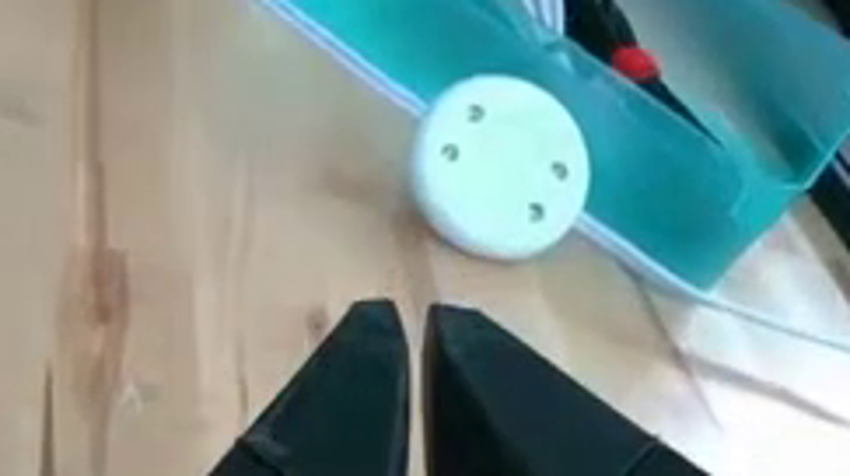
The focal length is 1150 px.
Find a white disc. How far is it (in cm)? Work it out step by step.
Pixel: (498, 155)
Endpoints: (434, 104), (563, 232)
Apparent span = √((563 − 434)² + (232 − 104)²) = 182 px
True span ≈ 6.6 cm
Depth = focal length × true span ÷ apparent span = 1150 × 6.6 ÷ 182 = 41.7 cm
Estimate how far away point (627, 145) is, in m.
0.43
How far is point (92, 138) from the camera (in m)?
0.39
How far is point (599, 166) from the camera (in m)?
0.44
